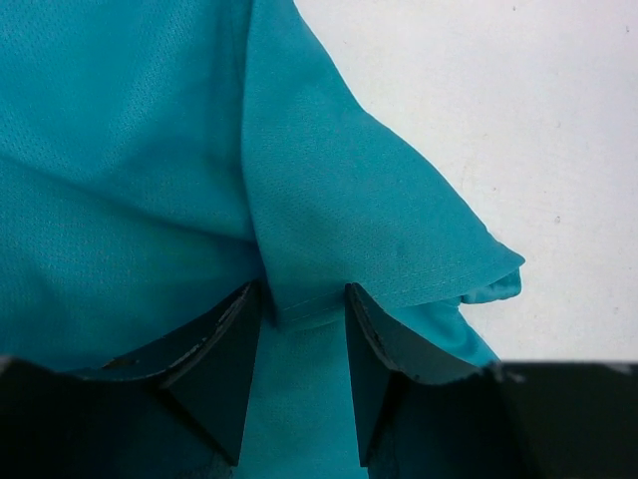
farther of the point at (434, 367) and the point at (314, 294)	The point at (314, 294).
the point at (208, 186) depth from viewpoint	5in.
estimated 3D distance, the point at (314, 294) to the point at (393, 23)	5in.
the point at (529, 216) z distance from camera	9in.
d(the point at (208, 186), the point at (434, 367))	4in.
